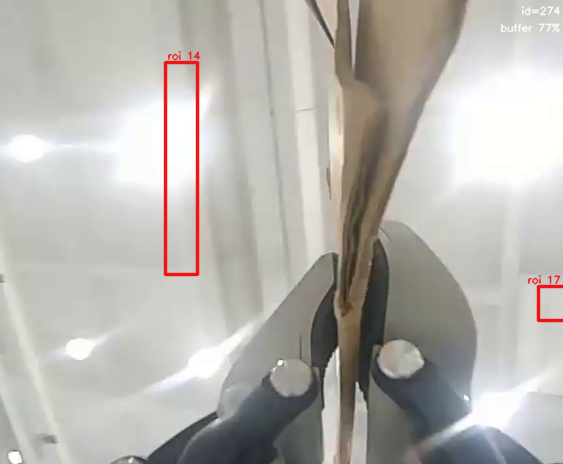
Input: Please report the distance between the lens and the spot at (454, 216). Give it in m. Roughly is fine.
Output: 3.6 metres
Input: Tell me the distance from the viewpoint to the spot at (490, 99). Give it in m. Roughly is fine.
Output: 3.2 metres
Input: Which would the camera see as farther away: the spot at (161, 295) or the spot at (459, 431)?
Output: the spot at (161, 295)
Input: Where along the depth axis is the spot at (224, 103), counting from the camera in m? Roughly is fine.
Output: 4.1 metres
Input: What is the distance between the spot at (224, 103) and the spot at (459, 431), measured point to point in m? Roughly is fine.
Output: 4.2 metres
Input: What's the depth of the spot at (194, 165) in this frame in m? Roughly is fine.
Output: 4.2 metres
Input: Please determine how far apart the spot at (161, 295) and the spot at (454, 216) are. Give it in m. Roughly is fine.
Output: 2.7 metres
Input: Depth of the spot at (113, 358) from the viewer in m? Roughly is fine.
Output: 4.6 metres
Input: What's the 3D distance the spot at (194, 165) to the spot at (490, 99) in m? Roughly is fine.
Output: 2.5 metres
